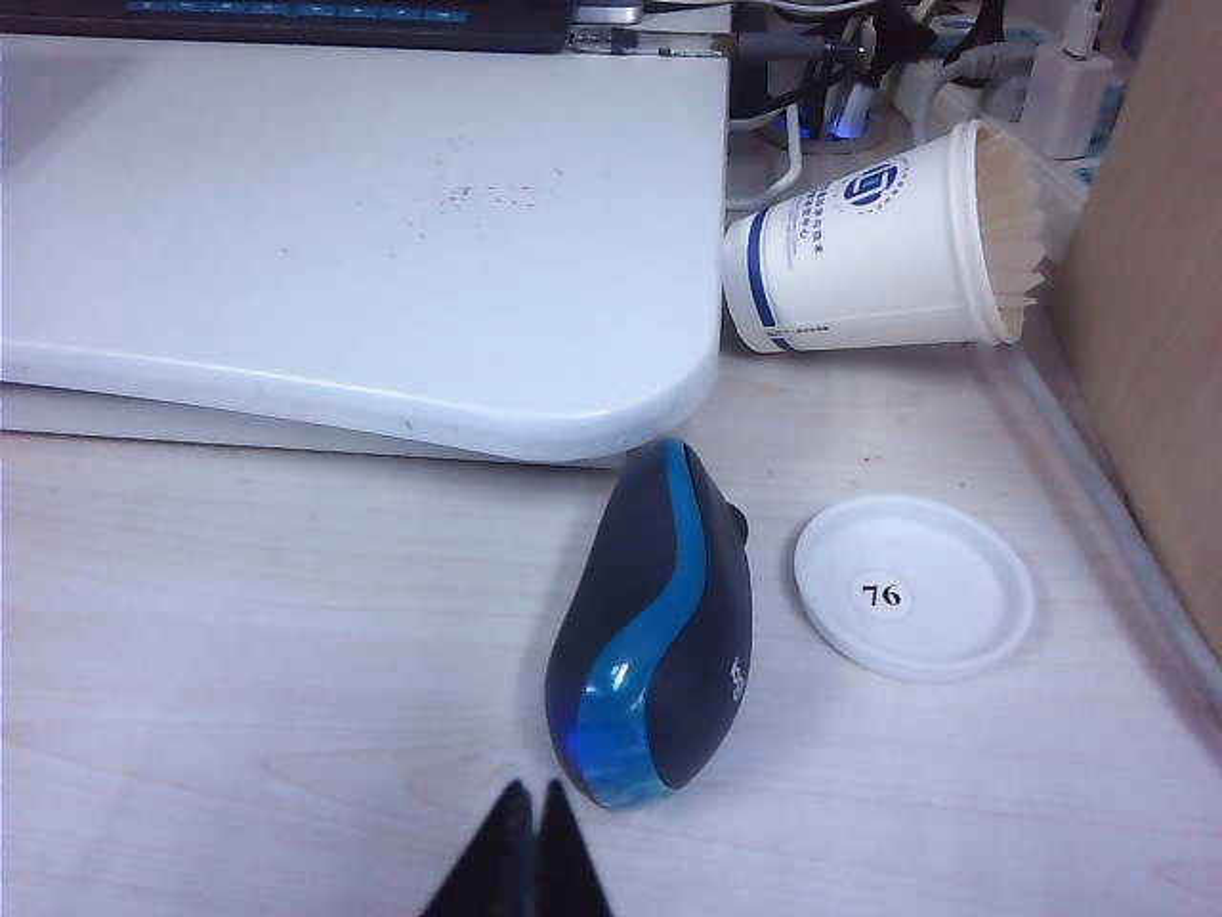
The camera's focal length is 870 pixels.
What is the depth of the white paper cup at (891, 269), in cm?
29.3
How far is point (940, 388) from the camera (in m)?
0.335
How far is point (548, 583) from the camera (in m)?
0.269
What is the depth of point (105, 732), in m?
0.235
